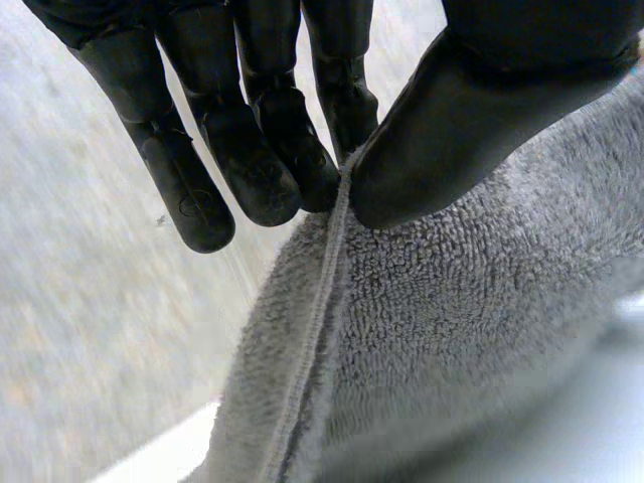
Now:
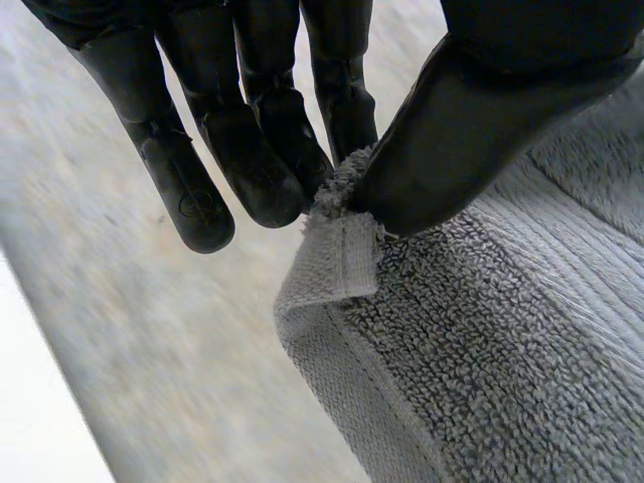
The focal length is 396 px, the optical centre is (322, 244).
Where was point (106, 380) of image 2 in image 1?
out of view
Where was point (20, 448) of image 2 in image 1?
out of view
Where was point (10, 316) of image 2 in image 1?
out of view
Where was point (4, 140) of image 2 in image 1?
out of view
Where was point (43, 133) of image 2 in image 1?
out of view
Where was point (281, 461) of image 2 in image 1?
out of view
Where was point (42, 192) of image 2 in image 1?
out of view
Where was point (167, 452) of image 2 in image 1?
out of view
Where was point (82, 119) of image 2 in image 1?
out of view
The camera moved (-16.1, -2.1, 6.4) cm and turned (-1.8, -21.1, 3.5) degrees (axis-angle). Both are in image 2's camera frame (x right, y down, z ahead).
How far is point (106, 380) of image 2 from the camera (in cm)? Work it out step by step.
Same point in image 1: out of view, so can't triangulate
Estimated depth ≈ 47.8 cm
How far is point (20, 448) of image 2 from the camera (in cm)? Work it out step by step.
Same point in image 1: out of view, so can't triangulate
Estimated depth ≈ 46.9 cm
